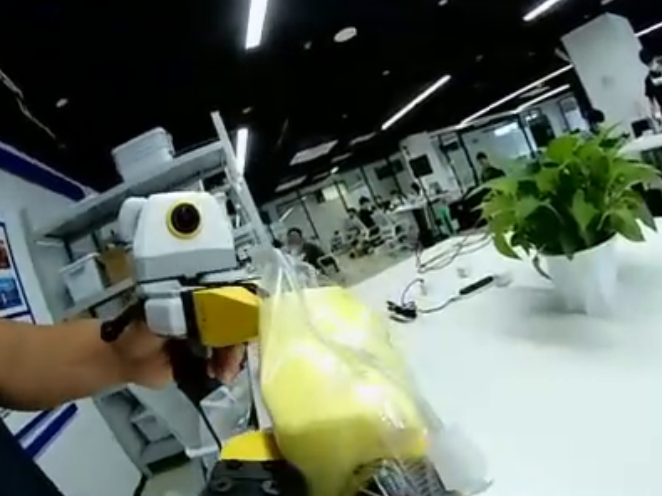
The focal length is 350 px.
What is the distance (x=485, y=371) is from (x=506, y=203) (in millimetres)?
296

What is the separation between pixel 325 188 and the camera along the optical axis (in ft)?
19.822

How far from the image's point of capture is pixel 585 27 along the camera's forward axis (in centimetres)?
322.7

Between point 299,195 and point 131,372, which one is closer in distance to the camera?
point 131,372

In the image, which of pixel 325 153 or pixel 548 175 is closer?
pixel 548 175

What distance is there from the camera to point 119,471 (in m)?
1.745

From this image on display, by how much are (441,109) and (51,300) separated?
5.999m

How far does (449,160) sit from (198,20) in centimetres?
461.5

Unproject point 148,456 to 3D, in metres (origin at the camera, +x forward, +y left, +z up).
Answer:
(2.040, 1.372, -1.535)

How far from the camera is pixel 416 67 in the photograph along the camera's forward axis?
4298mm

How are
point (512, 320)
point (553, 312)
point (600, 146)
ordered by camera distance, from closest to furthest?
point (600, 146), point (553, 312), point (512, 320)

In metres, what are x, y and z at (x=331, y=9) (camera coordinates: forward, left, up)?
(2.583, 0.000, 2.095)

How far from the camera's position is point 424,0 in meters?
2.737

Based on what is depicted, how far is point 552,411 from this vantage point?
0.362 metres

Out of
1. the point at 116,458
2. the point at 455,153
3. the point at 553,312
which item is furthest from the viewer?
the point at 455,153

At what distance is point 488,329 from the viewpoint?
2.252 ft

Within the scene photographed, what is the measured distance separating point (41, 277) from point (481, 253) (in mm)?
2691

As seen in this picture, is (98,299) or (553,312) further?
(98,299)

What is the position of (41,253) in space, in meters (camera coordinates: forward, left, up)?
(1.938, 2.110, -0.005)

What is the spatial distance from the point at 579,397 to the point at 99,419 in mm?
2642

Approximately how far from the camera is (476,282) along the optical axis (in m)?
0.946

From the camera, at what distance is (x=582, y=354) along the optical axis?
0.436m

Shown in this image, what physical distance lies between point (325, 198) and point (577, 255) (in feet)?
18.385
